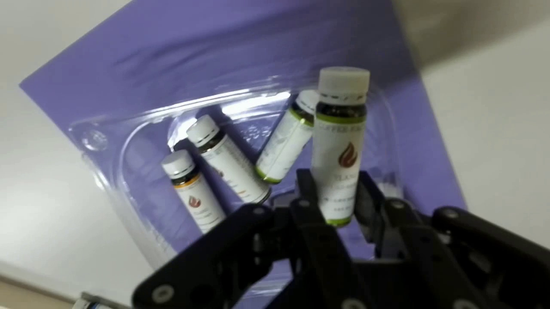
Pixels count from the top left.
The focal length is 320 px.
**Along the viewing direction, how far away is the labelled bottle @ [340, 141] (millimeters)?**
145 millimeters

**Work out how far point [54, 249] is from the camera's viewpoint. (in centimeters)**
32.5 centimeters

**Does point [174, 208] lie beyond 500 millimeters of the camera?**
nope

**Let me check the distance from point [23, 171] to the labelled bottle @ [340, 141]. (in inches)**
11.2 inches

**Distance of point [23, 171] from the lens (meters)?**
0.277 meters

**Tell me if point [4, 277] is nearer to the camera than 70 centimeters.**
yep

